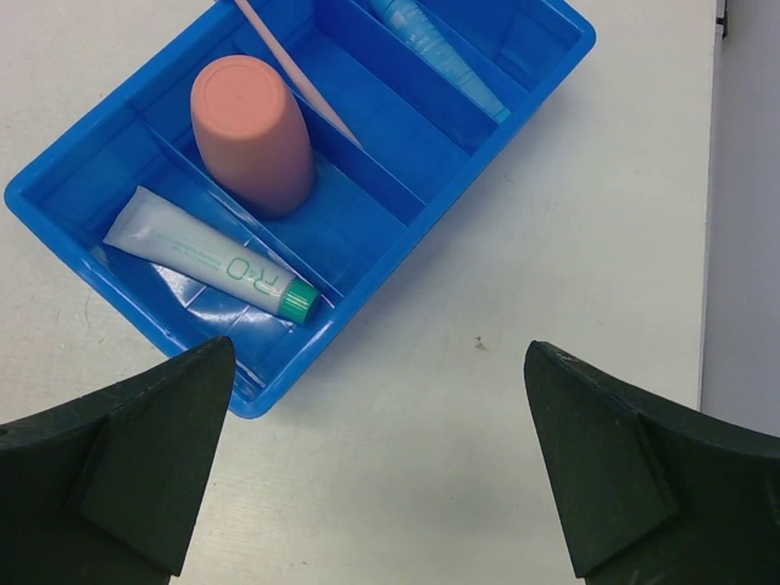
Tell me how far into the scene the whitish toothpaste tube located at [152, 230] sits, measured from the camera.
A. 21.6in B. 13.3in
B
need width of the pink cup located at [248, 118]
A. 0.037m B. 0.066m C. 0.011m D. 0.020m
B
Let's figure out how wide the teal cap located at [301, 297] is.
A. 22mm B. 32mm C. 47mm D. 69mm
A
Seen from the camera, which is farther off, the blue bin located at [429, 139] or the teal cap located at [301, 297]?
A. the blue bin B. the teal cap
A
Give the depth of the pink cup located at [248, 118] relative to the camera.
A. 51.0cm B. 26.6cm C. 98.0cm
B
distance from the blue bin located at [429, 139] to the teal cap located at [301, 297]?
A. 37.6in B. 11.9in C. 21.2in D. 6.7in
D
